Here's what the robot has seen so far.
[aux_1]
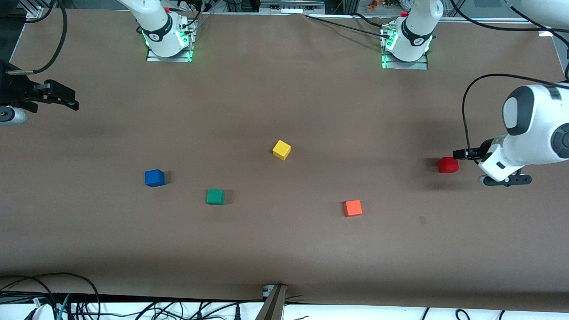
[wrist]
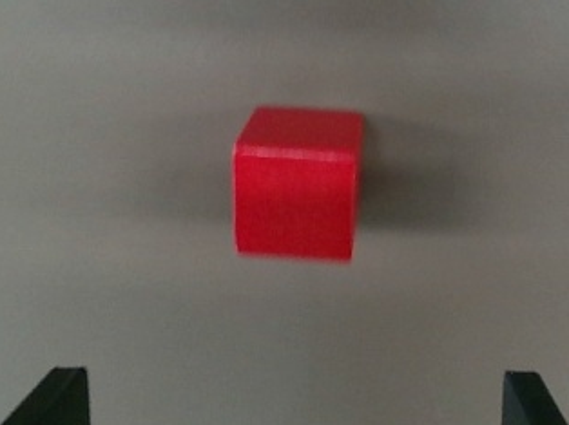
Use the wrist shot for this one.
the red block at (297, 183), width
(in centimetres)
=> 4.9 centimeters
